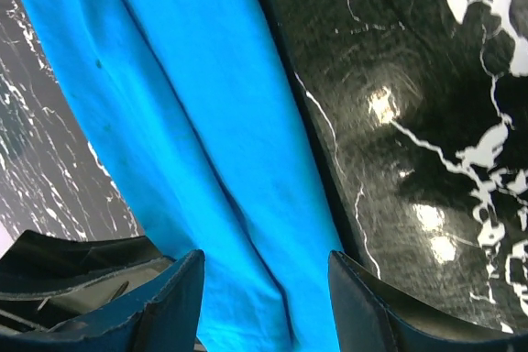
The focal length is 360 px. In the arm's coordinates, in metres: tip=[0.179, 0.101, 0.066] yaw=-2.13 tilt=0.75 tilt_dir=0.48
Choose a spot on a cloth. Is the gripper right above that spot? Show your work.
Cloth: at (170, 76)
Where the gripper would land: (323, 214)
Offset right in the image ≈ -0.105 m
Offset up in the image ≈ 0.056 m
Image right, in the arm's axes = (cos(yaw), sin(yaw)) = (cos(-2.13), sin(-2.13)) = (-0.531, -0.848)
Image up, in the arm's axes = (-sin(yaw), cos(yaw)) = (0.848, -0.531)
Move = offset right · image right + offset up · image up = -0.105 · (-0.531, -0.848) + 0.056 · (0.848, -0.531) = (0.103, 0.059) m
New position = tip + move = (0.179, 0.101) + (0.103, 0.059) = (0.282, 0.160) m
Distance to move = √(0.103² + 0.059²) = 0.119 m
Lined up (within 0.02 m)? 0.119 ≥ 0.02, so no
